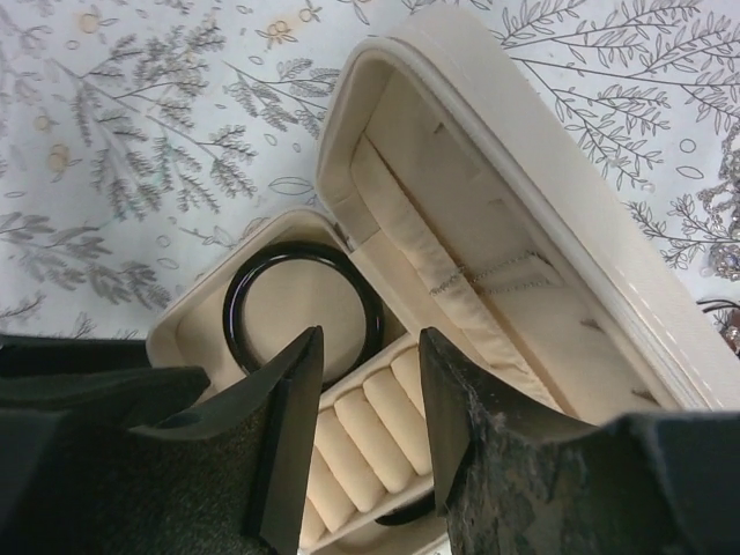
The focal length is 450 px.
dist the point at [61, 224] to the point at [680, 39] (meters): 0.302
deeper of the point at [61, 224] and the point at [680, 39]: point at [61, 224]
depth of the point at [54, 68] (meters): 0.222
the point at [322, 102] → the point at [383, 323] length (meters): 0.106
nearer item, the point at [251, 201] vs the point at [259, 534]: point at [259, 534]
